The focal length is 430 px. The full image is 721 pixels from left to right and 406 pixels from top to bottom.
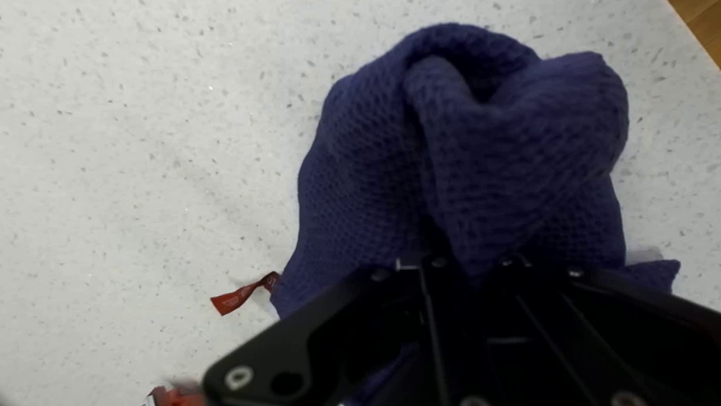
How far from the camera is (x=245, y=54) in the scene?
0.617 feet

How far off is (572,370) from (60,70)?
25.5cm

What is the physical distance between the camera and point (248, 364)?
3.49 inches

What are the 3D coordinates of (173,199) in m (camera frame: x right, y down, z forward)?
(-0.101, -0.002, 0.233)

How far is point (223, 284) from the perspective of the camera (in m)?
0.250

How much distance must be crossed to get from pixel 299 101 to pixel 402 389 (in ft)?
0.454

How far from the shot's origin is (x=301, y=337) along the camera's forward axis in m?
0.096

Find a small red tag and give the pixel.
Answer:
(242, 297)

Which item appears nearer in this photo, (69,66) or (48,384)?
(69,66)

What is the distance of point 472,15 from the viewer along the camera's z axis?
0.521 feet

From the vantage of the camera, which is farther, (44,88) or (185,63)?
(44,88)

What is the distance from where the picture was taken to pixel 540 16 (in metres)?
0.154

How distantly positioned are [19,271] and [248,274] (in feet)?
0.594

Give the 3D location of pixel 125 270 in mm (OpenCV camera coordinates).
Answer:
(-145, 42, 268)

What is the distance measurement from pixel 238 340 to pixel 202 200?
0.096 meters

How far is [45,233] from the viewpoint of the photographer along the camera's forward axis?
27.5 centimetres

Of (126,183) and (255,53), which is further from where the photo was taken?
(126,183)

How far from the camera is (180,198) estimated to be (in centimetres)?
23.2
